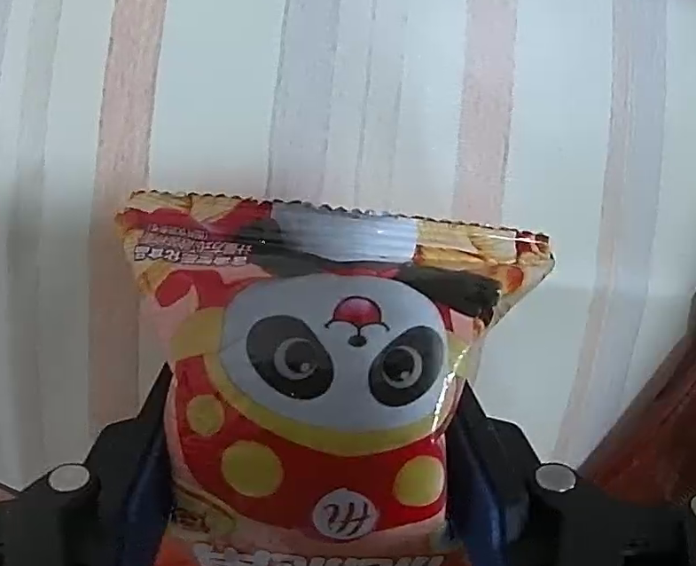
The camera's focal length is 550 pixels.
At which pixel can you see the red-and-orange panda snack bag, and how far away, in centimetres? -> (324, 409), 8.4 cm
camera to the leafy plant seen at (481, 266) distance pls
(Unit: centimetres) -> This photo doesn't show any leafy plant.
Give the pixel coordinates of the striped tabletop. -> (21, 1)
